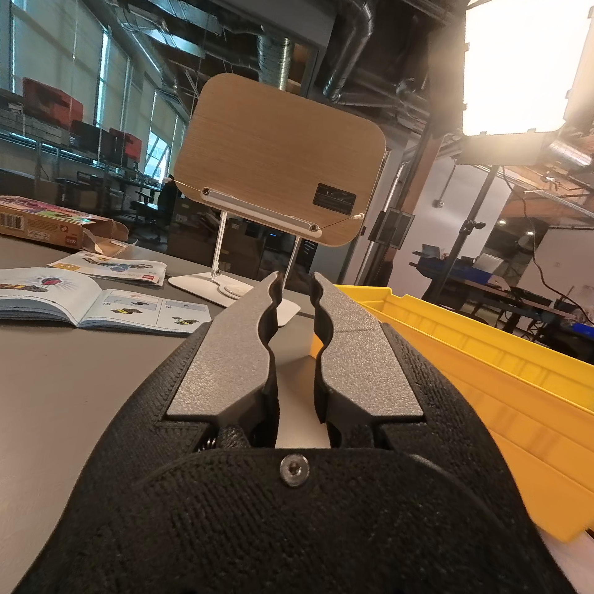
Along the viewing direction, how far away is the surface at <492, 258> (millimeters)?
1850 millimeters
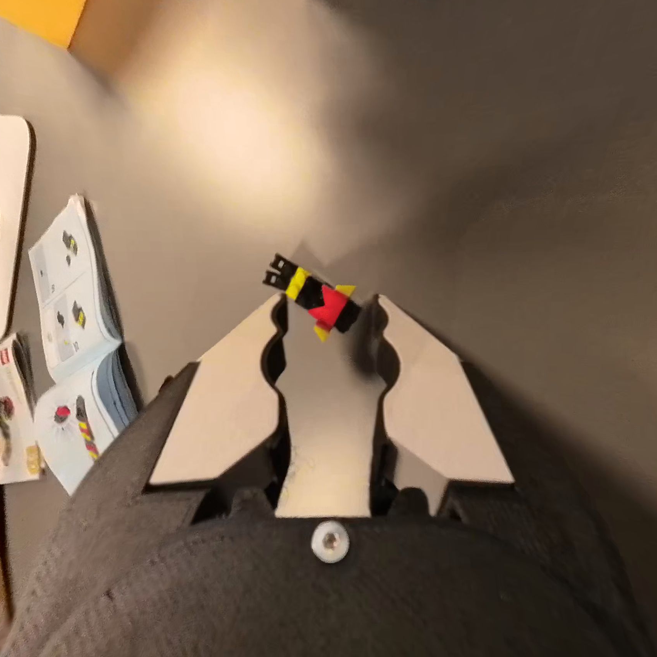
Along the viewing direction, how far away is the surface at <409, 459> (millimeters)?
67 millimeters
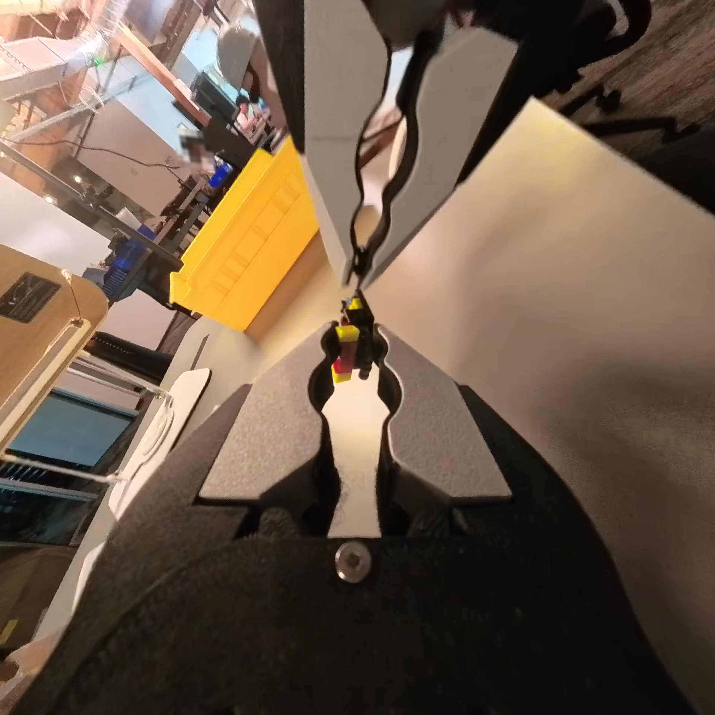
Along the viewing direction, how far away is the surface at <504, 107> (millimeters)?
101 millimeters
